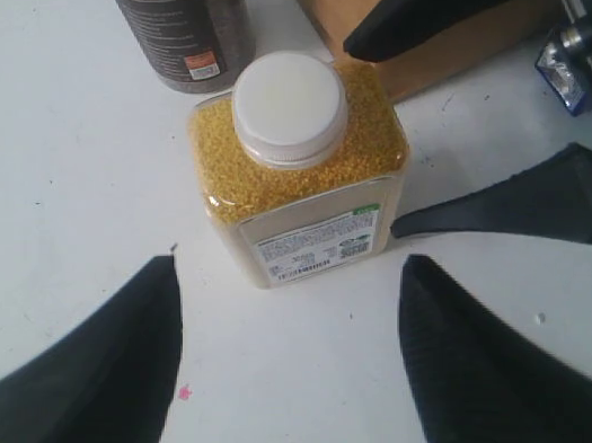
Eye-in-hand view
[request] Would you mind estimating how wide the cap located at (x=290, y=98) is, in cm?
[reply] Roughly 3.8 centimetres.
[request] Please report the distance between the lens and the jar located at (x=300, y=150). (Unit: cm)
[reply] It's 18.0 centimetres away.
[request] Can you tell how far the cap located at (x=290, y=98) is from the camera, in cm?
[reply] That's 18.6 centimetres.
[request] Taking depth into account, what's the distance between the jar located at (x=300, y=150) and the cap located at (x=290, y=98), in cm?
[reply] 1.9 centimetres or so.
